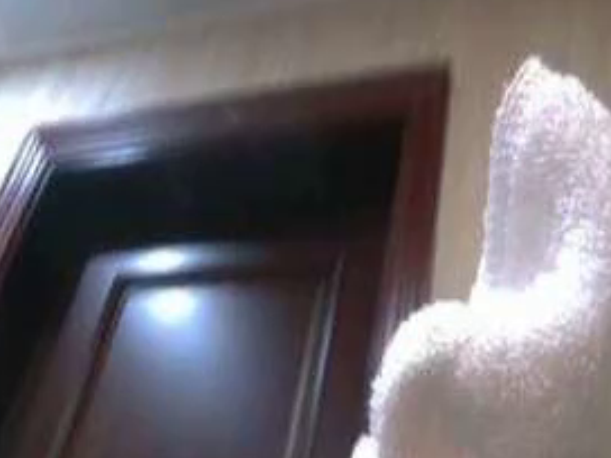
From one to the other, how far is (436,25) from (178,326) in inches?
23.43

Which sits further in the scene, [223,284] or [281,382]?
[223,284]

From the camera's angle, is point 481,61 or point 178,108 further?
point 178,108

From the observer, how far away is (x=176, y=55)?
1.548 meters

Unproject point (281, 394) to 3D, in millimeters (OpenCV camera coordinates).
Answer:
(-34, 187, 1110)

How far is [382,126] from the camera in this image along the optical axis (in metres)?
1.204

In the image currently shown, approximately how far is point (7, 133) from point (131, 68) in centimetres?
26.9

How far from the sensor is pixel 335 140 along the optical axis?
1.246 meters

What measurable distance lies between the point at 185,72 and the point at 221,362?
50.7cm

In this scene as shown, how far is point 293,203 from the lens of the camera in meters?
1.318

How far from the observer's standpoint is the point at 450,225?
1026 millimetres

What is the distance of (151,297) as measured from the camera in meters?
1.339

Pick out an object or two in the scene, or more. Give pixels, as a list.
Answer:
- towel (544, 378)

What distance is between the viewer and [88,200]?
1.450 m

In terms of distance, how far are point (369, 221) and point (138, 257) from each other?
0.448m

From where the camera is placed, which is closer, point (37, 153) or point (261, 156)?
point (261, 156)

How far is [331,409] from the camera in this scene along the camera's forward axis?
3.461ft

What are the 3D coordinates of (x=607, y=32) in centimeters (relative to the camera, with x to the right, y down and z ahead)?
(48.4, -23.9, 112.6)
